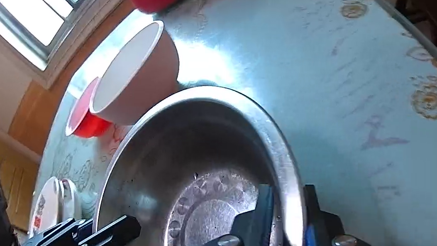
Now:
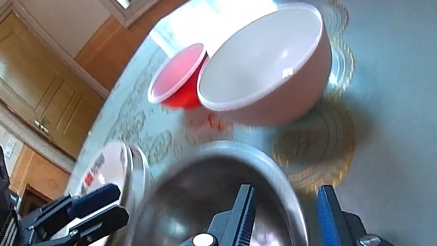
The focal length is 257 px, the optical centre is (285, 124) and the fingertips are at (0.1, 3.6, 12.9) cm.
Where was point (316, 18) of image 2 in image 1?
[158, 25]
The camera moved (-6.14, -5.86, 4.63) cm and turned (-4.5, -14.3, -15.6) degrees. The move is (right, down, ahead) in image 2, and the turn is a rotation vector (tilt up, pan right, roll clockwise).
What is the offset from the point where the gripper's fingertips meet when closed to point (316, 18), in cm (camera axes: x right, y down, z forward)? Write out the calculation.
In image 1: (158, 25)
Lens distortion: too large to triangulate
Depth by eye: about 19.7 cm
Right of the camera: about 2.6 cm
Down from the camera: about -8.7 cm
From the fingertips = (right, down, depth) - fingertips = (2.6, -8.7, 19.7) - (0.1, 3.6, 12.9) = (2.5, -12.3, 6.8) cm
Between the fingers? no
